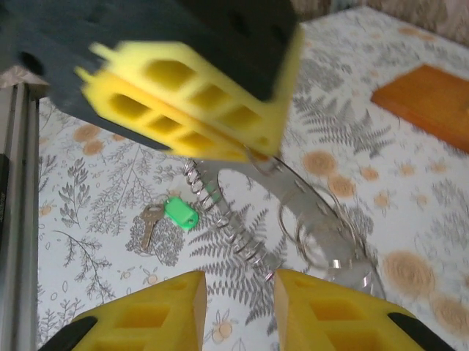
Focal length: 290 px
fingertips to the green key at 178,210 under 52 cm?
yes
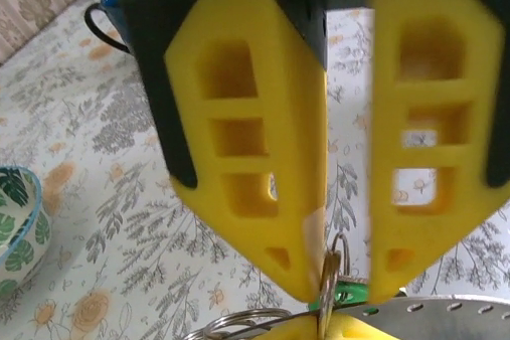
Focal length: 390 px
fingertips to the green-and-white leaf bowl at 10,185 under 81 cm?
yes
